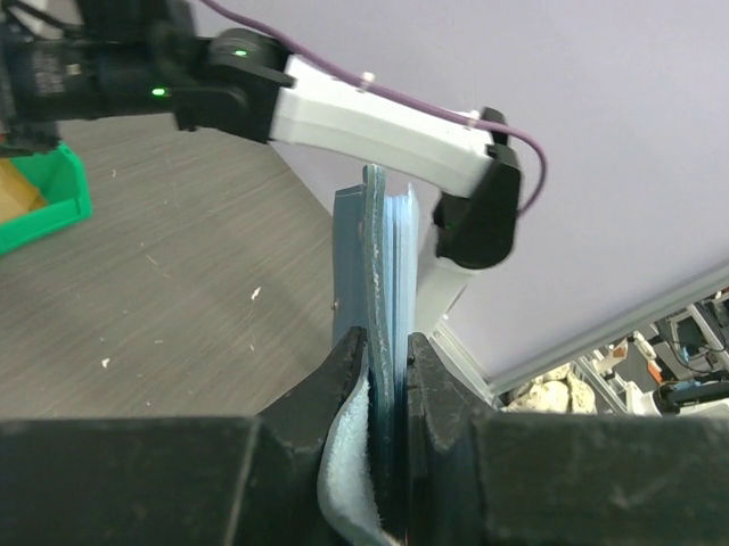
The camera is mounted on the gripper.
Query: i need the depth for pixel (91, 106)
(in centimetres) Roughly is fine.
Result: 37 cm
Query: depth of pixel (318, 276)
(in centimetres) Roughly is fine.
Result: 83 cm
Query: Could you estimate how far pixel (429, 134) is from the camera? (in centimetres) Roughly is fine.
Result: 40 cm
